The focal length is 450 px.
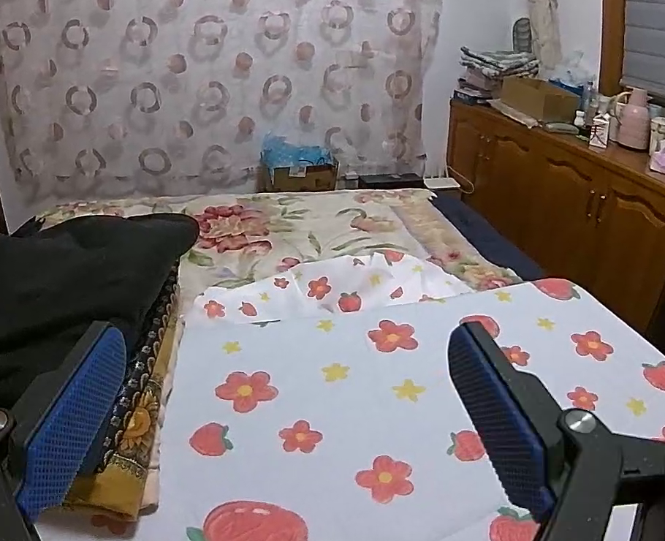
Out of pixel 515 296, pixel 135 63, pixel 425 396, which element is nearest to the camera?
pixel 425 396

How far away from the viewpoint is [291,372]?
1.335ft

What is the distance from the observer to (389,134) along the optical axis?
217.4cm

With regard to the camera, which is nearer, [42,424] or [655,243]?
[42,424]

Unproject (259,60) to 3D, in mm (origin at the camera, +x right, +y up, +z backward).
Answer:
(-324, 949, -1866)

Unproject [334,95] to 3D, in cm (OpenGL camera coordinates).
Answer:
(1.8, 82.6, -202.8)

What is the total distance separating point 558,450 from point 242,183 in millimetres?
2148

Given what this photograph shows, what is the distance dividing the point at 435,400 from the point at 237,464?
17.6cm

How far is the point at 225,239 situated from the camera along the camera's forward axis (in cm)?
119.8

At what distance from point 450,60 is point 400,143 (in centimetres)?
52.0

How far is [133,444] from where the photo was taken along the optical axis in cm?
26.6

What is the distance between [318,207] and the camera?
4.660ft

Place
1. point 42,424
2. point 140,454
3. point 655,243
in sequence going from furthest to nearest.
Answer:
point 655,243 > point 140,454 > point 42,424

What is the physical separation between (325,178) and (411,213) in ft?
2.132

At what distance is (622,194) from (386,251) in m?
0.922

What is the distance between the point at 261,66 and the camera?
6.185 ft

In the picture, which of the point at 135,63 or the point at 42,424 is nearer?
the point at 42,424

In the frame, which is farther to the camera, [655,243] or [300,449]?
[655,243]

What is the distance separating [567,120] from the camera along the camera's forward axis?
5.407ft

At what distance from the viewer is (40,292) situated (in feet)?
0.870

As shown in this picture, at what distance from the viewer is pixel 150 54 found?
1.715m

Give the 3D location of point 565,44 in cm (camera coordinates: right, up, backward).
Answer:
(117.3, 104.3, -178.1)

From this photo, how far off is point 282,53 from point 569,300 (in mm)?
1786
